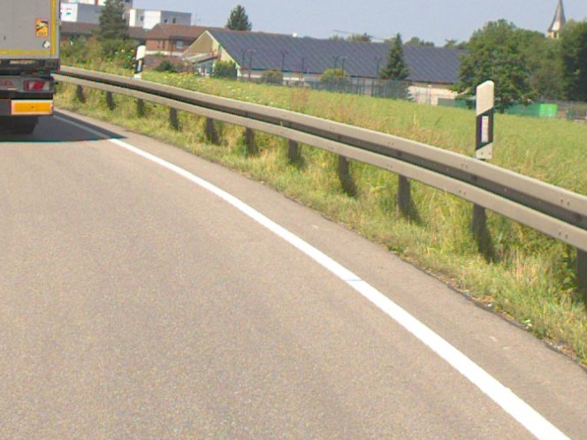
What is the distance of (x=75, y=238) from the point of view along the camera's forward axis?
2270 cm

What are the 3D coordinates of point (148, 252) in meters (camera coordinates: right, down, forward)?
(-1.03, 0.23, 21.46)

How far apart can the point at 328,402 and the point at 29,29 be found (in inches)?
1092

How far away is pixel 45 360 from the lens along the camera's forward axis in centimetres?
1437

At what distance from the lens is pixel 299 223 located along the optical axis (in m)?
24.4

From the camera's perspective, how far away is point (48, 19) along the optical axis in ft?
132

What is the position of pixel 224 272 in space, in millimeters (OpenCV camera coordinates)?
(-446, 340, 19698)

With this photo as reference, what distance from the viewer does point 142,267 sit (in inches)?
786

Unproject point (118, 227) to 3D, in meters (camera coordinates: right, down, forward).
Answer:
(-1.38, 0.06, 23.79)

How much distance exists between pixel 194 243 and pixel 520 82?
9.00 feet

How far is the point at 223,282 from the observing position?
19.0 metres

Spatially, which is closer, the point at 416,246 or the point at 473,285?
the point at 473,285

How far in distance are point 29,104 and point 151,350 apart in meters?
25.7

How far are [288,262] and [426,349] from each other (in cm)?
564

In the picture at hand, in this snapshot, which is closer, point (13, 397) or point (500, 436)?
point (500, 436)

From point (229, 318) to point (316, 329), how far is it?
72 cm

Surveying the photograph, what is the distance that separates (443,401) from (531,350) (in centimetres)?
208

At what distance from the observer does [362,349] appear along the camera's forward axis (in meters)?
15.0

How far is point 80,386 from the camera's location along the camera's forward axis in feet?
43.9

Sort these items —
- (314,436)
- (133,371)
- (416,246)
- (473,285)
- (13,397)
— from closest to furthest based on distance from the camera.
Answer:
(314,436)
(13,397)
(133,371)
(473,285)
(416,246)

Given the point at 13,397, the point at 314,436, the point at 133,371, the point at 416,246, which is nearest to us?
the point at 314,436

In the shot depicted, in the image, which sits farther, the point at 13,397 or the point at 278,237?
the point at 278,237

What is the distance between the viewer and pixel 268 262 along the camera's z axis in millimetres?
20621
